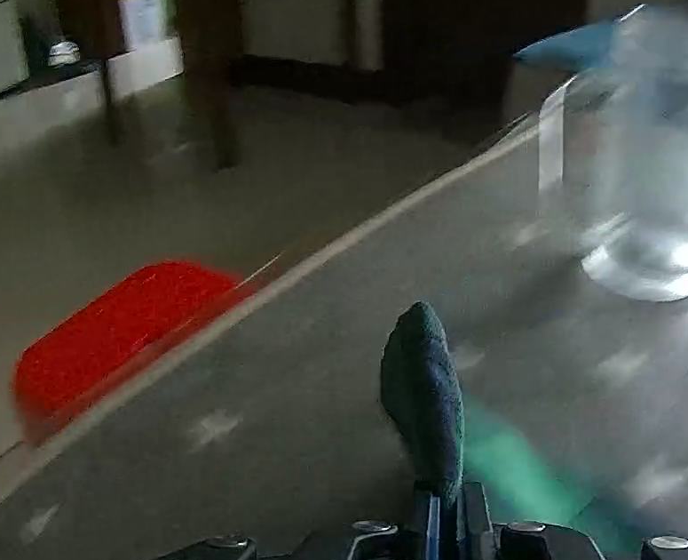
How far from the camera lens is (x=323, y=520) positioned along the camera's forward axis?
23.6 cm

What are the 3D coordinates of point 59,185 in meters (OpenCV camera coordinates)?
(-1.151, -0.391, 2.472)

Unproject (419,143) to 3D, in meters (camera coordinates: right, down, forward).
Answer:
(0.263, -0.494, 2.354)

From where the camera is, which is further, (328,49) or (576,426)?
(328,49)

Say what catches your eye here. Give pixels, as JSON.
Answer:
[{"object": "clear drinking glass", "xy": [652, 175]}]

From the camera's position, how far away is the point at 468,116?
251.8cm

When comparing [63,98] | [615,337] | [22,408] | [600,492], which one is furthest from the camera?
[63,98]

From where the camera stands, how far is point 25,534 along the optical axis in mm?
238

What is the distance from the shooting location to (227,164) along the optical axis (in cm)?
238.3

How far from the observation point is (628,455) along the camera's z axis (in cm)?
24.3

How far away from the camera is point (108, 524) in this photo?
0.242 meters

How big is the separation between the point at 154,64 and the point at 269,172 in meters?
1.889

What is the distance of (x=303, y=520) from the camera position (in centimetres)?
23.6

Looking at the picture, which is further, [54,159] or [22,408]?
[54,159]

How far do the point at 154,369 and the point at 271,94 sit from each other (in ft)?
9.269

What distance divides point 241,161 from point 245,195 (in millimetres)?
278

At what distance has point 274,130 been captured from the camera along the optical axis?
8.544 feet

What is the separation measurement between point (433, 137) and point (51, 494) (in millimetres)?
2252
